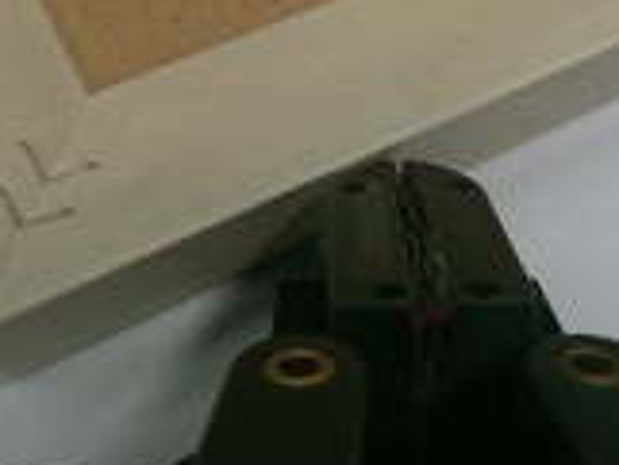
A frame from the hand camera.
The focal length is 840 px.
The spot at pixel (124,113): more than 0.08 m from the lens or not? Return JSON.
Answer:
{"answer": true}
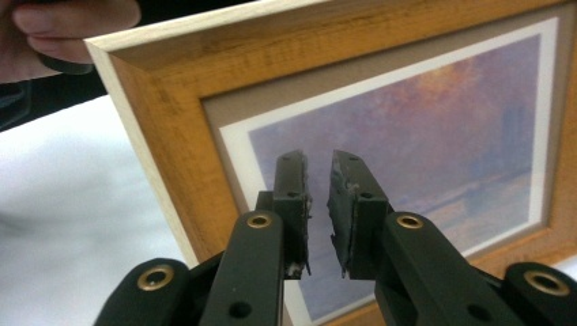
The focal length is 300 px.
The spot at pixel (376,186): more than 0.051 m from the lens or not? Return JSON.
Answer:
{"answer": true}
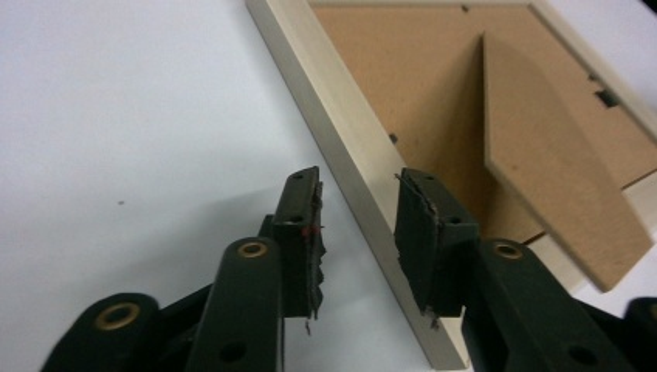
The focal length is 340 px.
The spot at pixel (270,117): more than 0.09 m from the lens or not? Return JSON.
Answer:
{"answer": true}
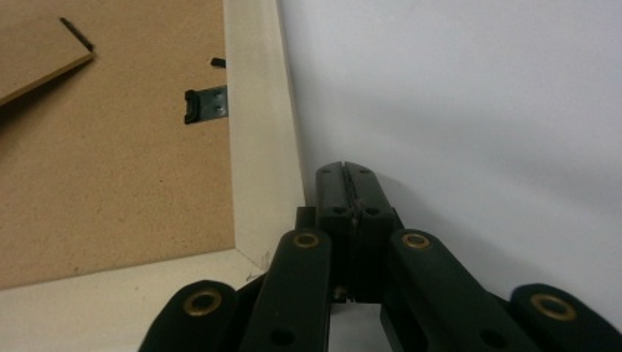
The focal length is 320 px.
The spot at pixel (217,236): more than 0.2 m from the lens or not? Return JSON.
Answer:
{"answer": false}
